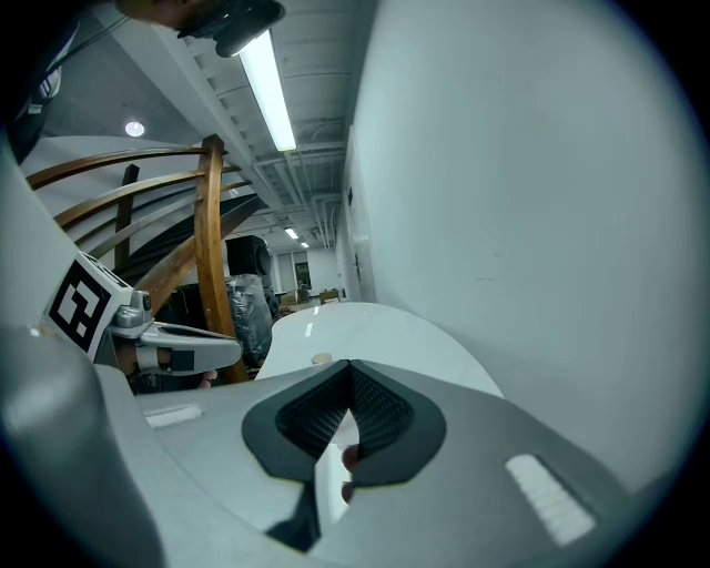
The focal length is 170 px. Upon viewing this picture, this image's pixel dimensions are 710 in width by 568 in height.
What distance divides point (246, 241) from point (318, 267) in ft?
6.592

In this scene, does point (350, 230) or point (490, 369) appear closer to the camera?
point (490, 369)

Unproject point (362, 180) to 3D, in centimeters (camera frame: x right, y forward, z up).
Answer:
(5.6, 109.7, 73.1)

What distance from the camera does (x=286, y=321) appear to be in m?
0.808

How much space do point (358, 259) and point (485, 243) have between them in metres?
1.531

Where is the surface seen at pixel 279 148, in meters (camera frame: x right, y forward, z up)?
(-0.698, 1.226, 1.235)

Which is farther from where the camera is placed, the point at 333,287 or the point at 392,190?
the point at 333,287

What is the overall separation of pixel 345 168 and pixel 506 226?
5.968 ft

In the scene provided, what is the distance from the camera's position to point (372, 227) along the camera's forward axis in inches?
41.85

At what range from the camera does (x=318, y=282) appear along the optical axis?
4.043 m

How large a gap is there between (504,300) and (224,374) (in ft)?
5.549

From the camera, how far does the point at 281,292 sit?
13.003ft

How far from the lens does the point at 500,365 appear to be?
25.4 centimetres

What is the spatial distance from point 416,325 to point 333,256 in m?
3.667

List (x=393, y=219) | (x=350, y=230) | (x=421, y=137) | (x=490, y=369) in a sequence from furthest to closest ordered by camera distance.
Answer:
(x=350, y=230) → (x=393, y=219) → (x=421, y=137) → (x=490, y=369)

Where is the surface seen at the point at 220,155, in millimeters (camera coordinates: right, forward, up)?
(-1146, 989, 1074)

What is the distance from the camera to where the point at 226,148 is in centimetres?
108.7

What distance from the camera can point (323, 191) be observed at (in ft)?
8.277

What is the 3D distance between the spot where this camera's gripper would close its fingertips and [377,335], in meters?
0.441

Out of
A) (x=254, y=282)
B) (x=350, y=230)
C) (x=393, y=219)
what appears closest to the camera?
(x=393, y=219)

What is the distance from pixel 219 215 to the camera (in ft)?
3.493

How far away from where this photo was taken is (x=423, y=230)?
0.497m

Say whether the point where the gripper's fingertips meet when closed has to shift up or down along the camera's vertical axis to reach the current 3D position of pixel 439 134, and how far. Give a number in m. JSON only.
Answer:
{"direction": "up", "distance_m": 0.418}

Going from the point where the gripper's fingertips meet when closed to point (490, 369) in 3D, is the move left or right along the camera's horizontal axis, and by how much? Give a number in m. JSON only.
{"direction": "right", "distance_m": 0.305}

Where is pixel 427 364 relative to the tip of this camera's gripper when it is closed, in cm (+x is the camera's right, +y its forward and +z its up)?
(16.7, 21.9, -12.8)

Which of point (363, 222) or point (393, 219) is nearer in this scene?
point (393, 219)

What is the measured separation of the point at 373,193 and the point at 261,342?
5.661 feet
